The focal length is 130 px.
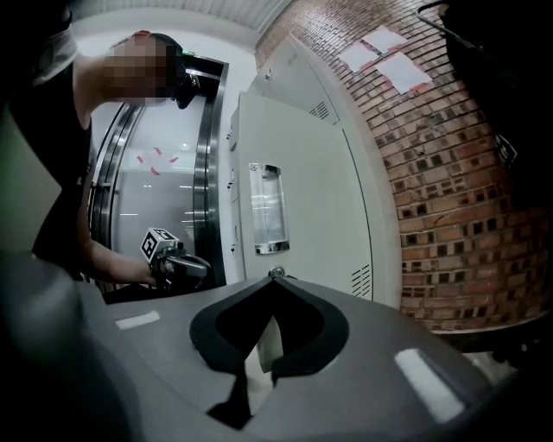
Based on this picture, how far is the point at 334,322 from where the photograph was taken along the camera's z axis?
5.0 centimetres

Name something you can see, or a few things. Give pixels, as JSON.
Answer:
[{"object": "brick wall", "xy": [448, 172]}]

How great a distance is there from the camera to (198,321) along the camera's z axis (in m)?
0.047
